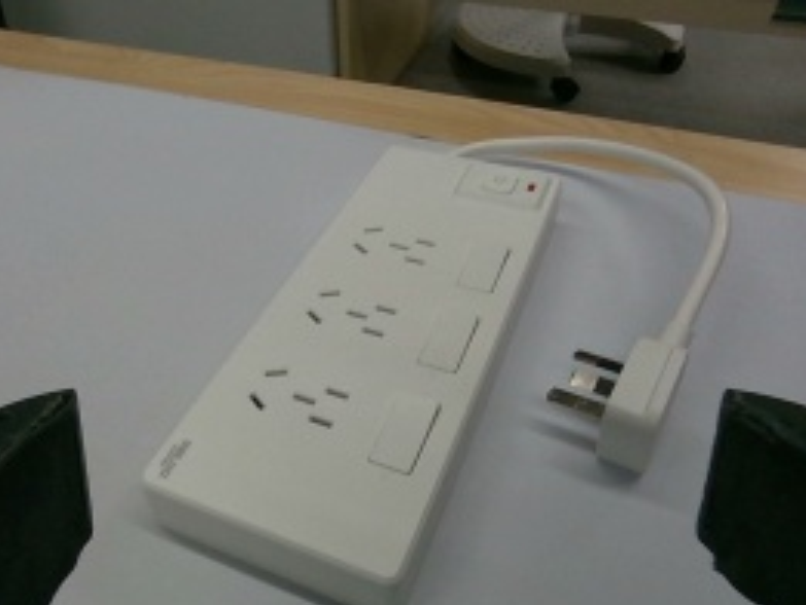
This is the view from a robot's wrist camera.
Quick check: width of the strip? Use meters.
The strip: about 0.086m.
Can you tell how far the strip is from the camera? Use meters.
It's about 0.225m away.
